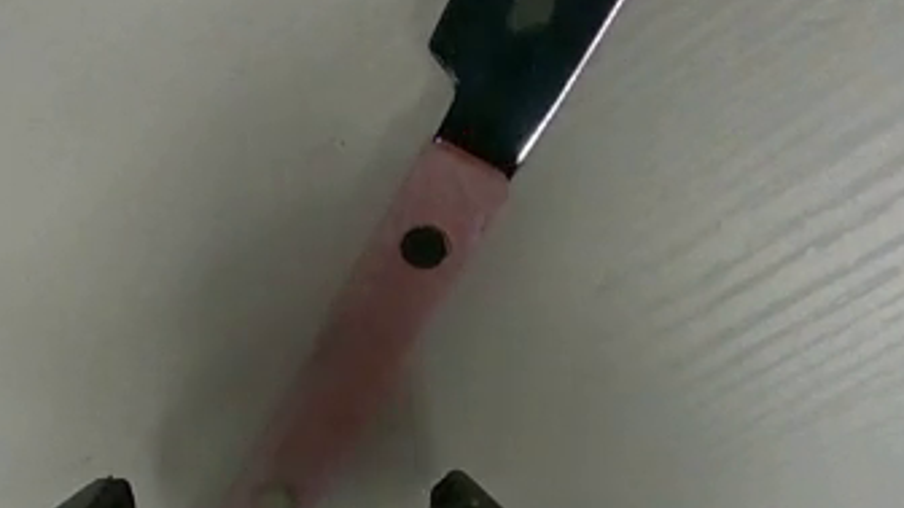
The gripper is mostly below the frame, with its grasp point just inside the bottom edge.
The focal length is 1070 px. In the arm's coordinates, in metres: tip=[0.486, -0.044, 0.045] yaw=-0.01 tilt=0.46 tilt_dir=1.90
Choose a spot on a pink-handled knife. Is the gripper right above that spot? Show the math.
Pink-handled knife: at (378, 310)
Where the gripper would land: (297, 447)
Error right in the image ≈ 0.012 m
Error up in the image ≈ 0.023 m
Image right, in the arm's axes = (cos(yaw), sin(yaw)) = (cos(-0.01), sin(-0.01)) = (1.000, -0.010)
Image up, in the arm's axes = (-sin(yaw), cos(yaw)) = (0.010, 1.000)
Move = error right × image right + error up × image up = 0.012 × (1.000, -0.010) + 0.023 × (0.010, 1.000) = (0.012, 0.023) m
Target = tip + move = (0.486, -0.044) + (0.012, 0.023) = (0.498, -0.021) m
Distance to move = √(0.012² + 0.023²) = 0.026 m
Lined up (within 0.02 m)? 0.026 ≥ 0.02, so no
